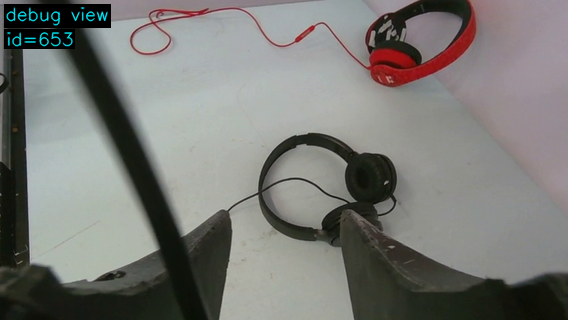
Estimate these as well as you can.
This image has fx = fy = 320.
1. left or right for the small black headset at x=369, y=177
Right
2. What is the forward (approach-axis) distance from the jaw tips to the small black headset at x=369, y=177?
About 18.0 cm
